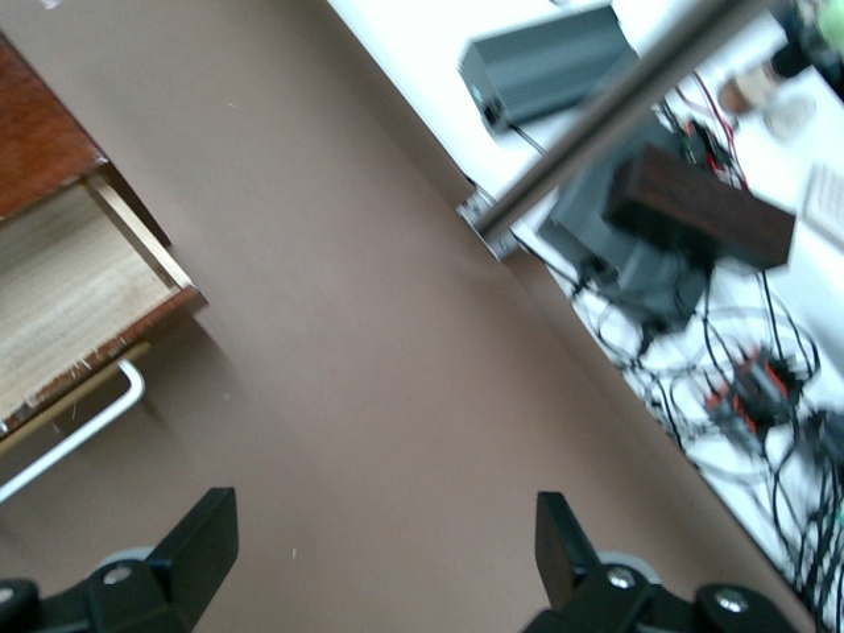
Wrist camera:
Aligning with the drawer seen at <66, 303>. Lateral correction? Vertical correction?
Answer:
Left 0.296 m, up 0.040 m
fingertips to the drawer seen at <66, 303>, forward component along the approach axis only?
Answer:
0.282 m
